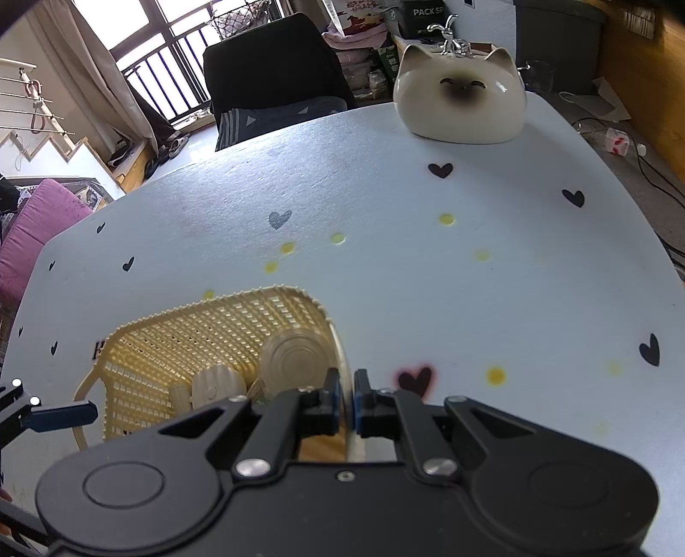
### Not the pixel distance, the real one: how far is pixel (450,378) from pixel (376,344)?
63 millimetres.

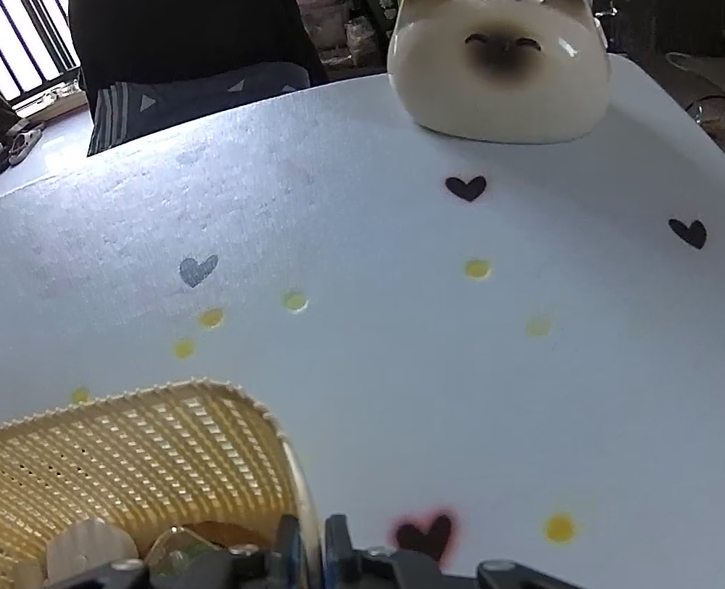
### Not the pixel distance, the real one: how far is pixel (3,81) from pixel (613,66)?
2871 millimetres.

